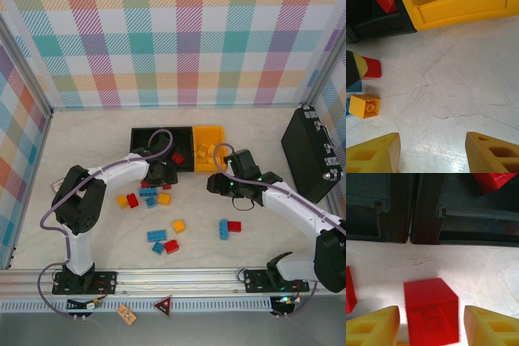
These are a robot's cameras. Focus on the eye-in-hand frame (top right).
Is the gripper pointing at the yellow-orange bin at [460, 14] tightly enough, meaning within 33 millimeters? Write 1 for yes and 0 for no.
0
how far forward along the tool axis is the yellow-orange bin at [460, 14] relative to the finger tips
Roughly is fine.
approximately 0.11 meters
